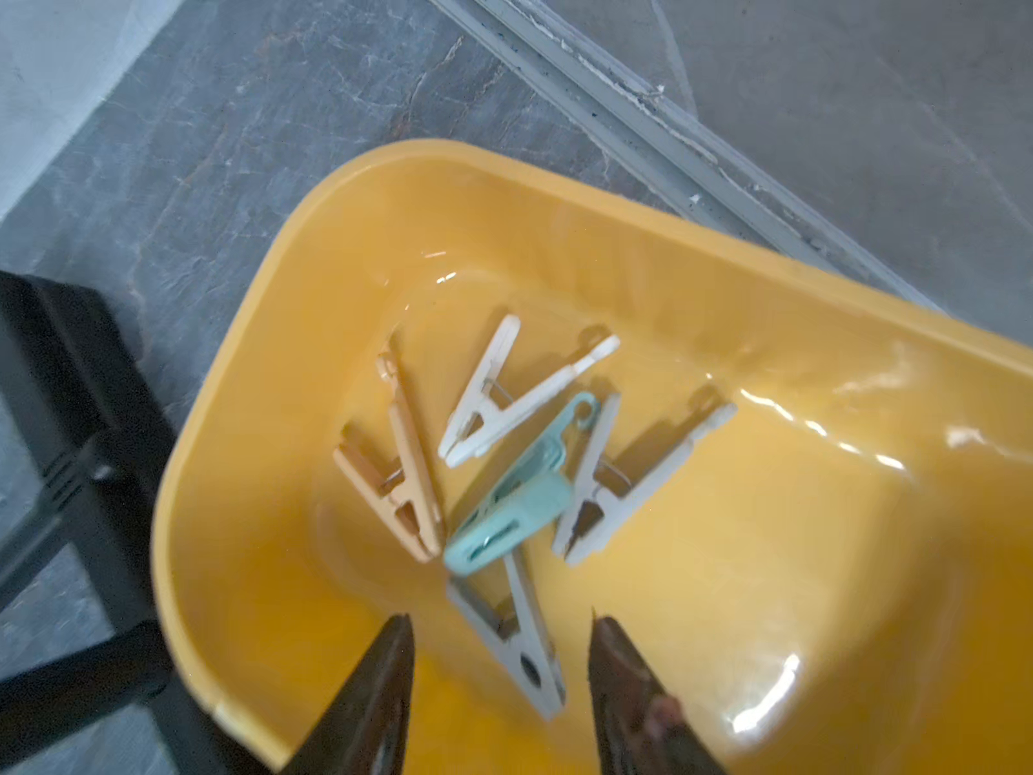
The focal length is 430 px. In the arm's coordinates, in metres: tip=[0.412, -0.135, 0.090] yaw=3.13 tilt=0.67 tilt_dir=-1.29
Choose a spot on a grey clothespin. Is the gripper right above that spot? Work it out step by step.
Grey clothespin: pixel (520, 644)
Where the gripper would land: (551, 568)
Offset right in the image ≈ -0.011 m
Offset up in the image ≈ -0.024 m
Image right, in the arm's axes = (cos(yaw), sin(yaw)) = (cos(3.13), sin(3.13)) = (-1.000, 0.012)
Image up, in the arm's axes = (-sin(yaw), cos(yaw)) = (-0.012, -1.000)
Move = offset right × image right + offset up × image up = -0.011 × (-1.000, 0.012) + (-0.024) × (-0.012, -1.000) = (0.011, 0.024) m
Goal = tip + move = (0.412, -0.135) + (0.011, 0.024) = (0.423, -0.111) m
Distance to move = √(0.011² + 0.024²) = 0.026 m
Lined up (within 0.02 m)? 0.026 ≥ 0.02, so no
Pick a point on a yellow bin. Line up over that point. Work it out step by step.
Yellow bin: pixel (781, 537)
Where the gripper would land: (551, 568)
Offset right in the image ≈ 0.080 m
Offset up in the image ≈ 0.013 m
Image right, in the arm's axes = (cos(yaw), sin(yaw)) = (cos(3.13), sin(3.13)) = (-1.000, 0.012)
Image up, in the arm's axes = (-sin(yaw), cos(yaw)) = (-0.012, -1.000)
Move = offset right × image right + offset up × image up = 0.080 × (-1.000, 0.012) + 0.013 × (-0.012, -1.000) = (-0.080, -0.012) m
Goal = tip + move = (0.412, -0.135) + (-0.080, -0.012) = (0.332, -0.147) m
Distance to move = √((-0.080)² + (-0.012)²) = 0.081 m
Lined up before moving (within 0.02 m)? 0.081 ≥ 0.02, so no
